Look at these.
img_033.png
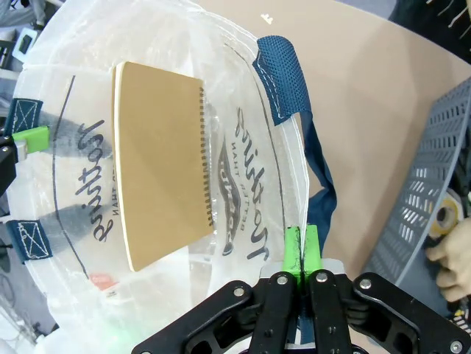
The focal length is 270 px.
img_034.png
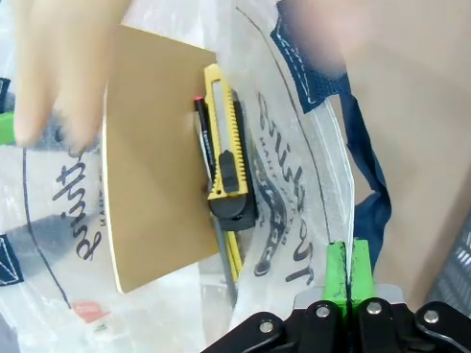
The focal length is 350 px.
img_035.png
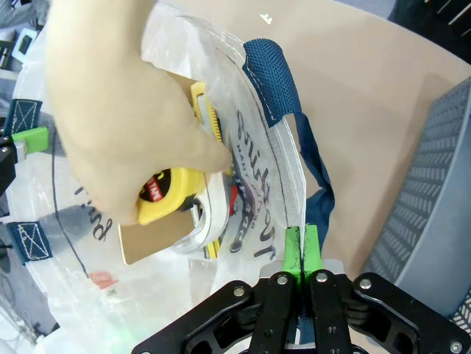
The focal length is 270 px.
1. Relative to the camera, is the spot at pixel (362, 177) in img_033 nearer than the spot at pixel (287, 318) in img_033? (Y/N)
N
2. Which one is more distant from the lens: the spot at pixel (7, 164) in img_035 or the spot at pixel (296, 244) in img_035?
For the spot at pixel (7, 164) in img_035 versus the spot at pixel (296, 244) in img_035, the deeper object is the spot at pixel (7, 164) in img_035.
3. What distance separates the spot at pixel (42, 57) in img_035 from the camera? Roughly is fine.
By my estimate, the spot at pixel (42, 57) in img_035 is 7 inches from the camera.
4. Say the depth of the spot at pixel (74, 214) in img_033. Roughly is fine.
In camera coordinates, the spot at pixel (74, 214) in img_033 has a depth of 10 inches.
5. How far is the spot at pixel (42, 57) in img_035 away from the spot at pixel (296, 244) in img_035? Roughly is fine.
Between the spot at pixel (42, 57) in img_035 and the spot at pixel (296, 244) in img_035, the distance is 9 inches.
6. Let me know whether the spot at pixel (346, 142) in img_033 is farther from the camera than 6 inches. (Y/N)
Y
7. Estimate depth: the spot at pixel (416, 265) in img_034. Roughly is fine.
From where the picture was taken, the spot at pixel (416, 265) in img_034 is about 14 inches away.
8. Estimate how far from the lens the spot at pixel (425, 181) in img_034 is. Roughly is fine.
The distance from the camera to the spot at pixel (425, 181) in img_034 comes out to 14 inches.
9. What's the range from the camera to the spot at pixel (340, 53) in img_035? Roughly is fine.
In camera coordinates, the spot at pixel (340, 53) in img_035 has a depth of 13 inches.
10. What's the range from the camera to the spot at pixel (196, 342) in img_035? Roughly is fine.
Measured from the camera, the spot at pixel (196, 342) in img_035 is 3 inches away.
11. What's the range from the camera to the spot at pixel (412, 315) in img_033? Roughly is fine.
The camera depth at the spot at pixel (412, 315) in img_033 is 3 inches.
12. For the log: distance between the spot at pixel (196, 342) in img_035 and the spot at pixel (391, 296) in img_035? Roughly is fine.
The spot at pixel (196, 342) in img_035 and the spot at pixel (391, 296) in img_035 sit about 3 inches from each other.
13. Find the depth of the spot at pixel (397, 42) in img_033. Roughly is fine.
The estimated depth of the spot at pixel (397, 42) in img_033 from the camera is 13 inches.
